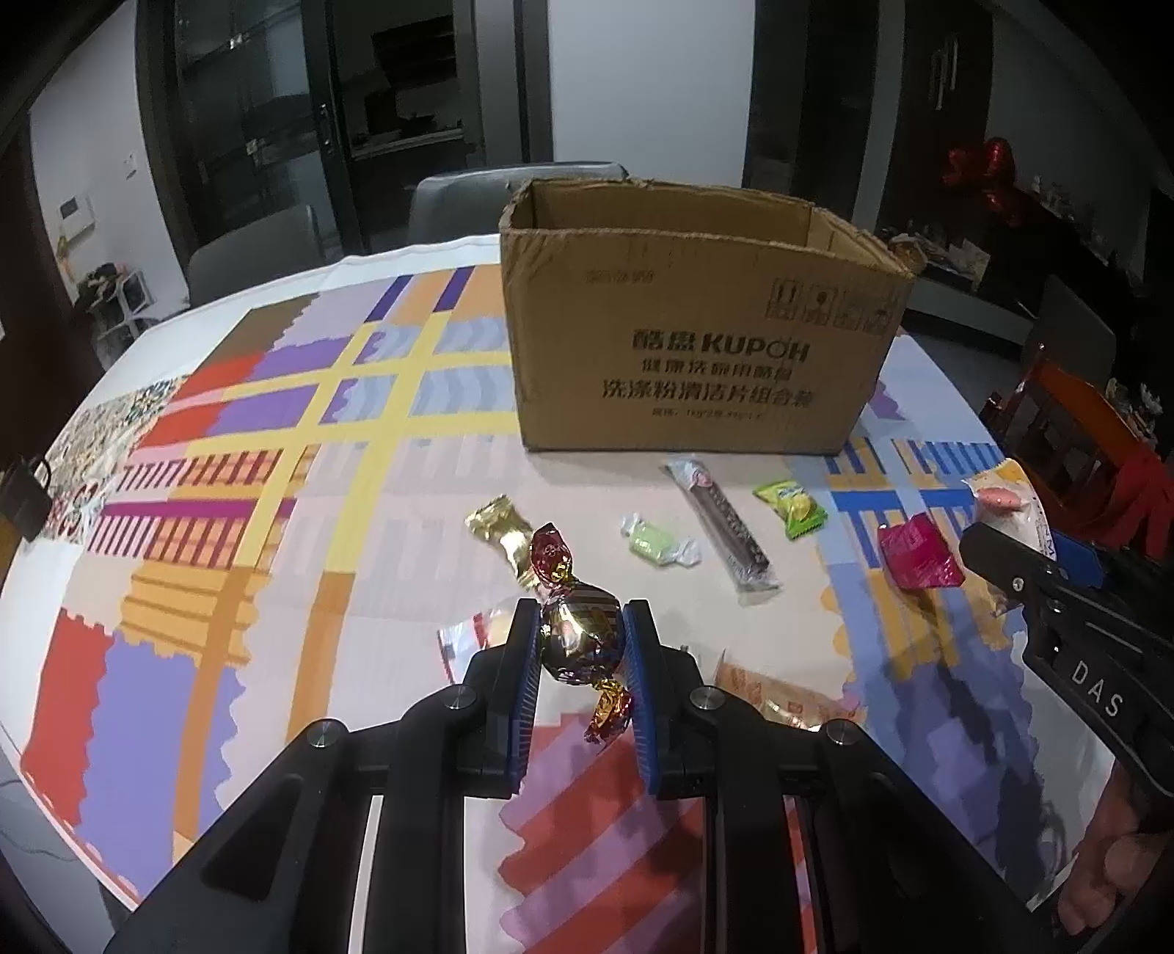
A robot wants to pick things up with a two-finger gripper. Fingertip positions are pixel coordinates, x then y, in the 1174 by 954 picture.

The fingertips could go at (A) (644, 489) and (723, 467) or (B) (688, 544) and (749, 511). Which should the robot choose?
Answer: B

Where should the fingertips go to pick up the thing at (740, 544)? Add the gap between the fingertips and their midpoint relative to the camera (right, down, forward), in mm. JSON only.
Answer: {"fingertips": [[688, 528], [740, 509]], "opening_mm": 38, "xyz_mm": [79, 11, 260]}

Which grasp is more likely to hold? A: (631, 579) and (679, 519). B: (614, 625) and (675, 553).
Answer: A

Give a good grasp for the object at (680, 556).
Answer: [[637, 574], [670, 525]]

